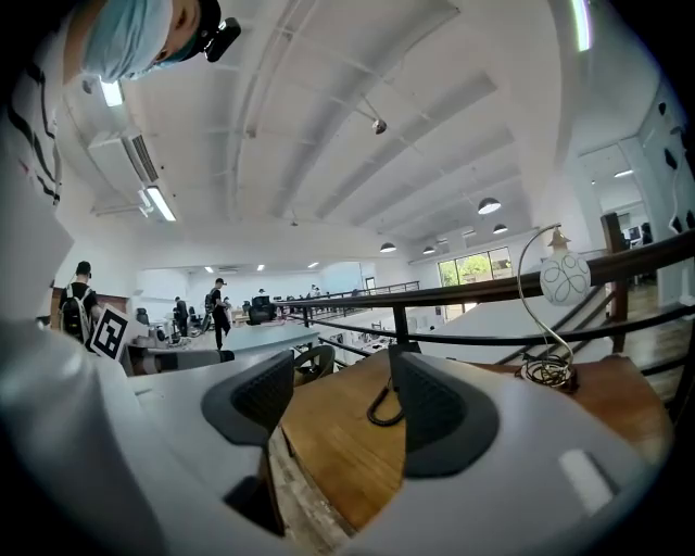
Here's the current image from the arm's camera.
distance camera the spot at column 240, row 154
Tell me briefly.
The depth is 2.23 m.
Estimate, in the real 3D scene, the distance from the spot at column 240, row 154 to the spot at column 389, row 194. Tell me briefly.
approx 4.10 m
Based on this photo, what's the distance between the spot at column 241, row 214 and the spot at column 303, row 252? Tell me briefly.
2.25 m or so.
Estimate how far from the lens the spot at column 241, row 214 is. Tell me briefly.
4.23 m from the camera.
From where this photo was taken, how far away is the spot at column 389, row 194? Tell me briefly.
Roughly 4.72 m from the viewpoint.
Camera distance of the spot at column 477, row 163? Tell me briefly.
Roughly 3.08 m.
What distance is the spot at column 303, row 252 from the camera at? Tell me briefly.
About 5.27 m from the camera.
